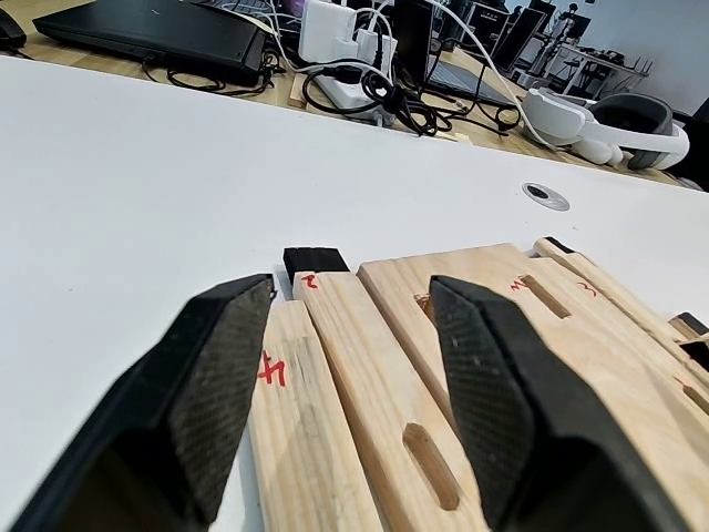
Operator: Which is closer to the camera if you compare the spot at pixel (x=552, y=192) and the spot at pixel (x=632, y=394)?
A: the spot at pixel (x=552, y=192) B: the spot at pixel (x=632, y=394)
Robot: B
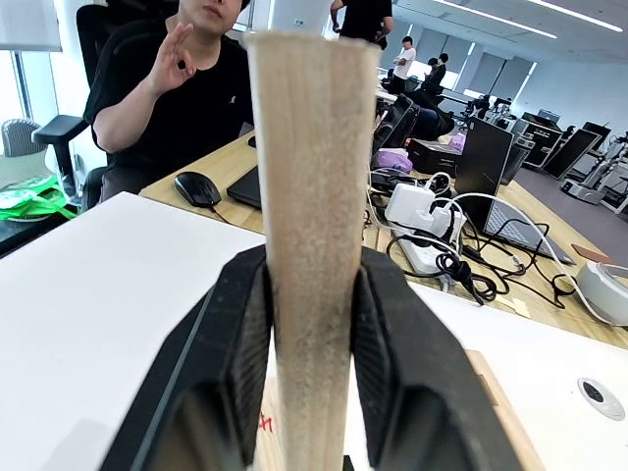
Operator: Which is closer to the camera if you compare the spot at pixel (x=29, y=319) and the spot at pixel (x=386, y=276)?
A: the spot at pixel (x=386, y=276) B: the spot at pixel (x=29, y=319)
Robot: A
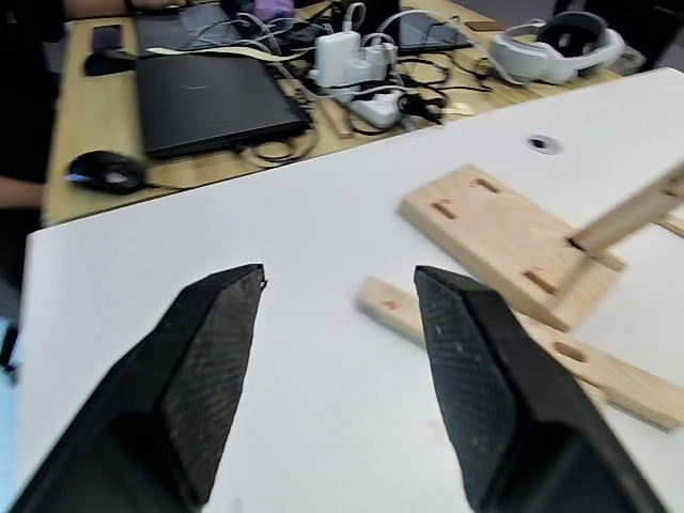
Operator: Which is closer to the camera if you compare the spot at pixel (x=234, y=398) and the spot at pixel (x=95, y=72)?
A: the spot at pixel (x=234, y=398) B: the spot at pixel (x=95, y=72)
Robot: A
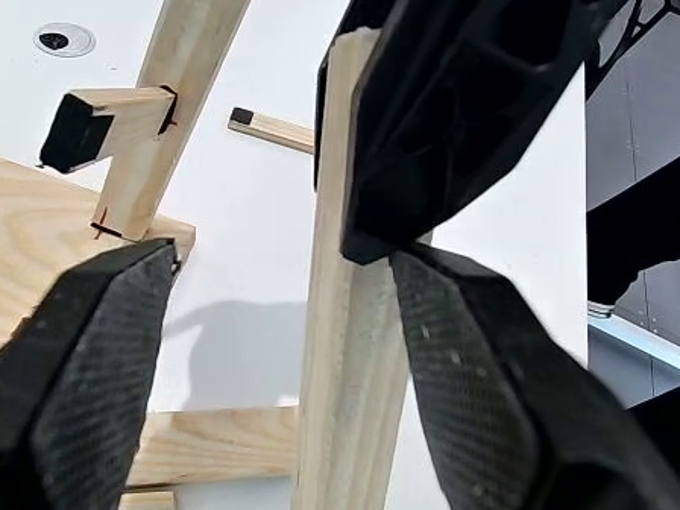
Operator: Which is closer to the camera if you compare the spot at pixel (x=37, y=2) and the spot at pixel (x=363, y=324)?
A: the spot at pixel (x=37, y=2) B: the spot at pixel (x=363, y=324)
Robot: B
